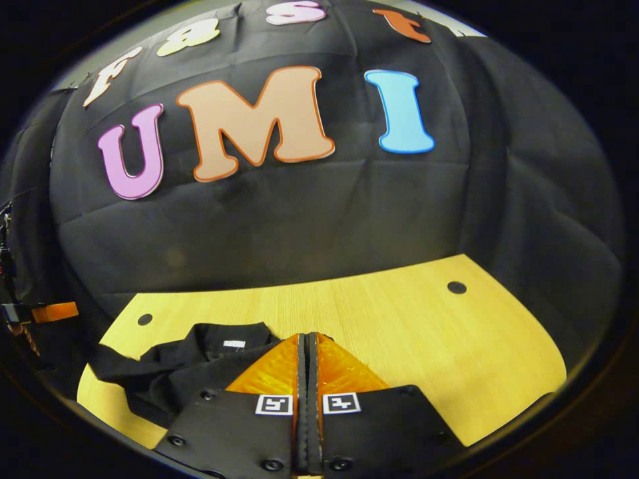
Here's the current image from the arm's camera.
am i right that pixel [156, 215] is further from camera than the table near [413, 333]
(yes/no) yes
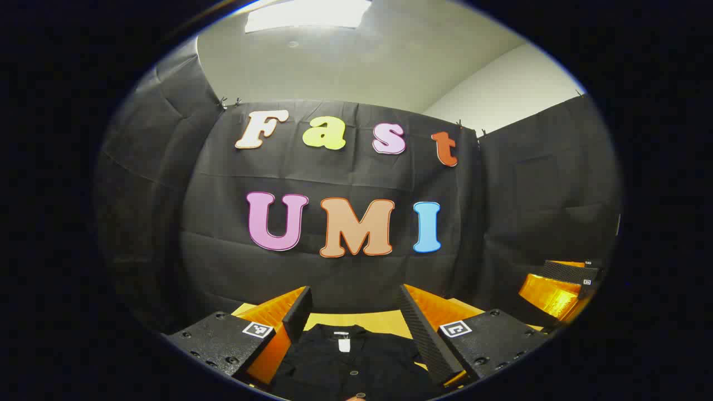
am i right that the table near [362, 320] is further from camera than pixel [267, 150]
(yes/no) no
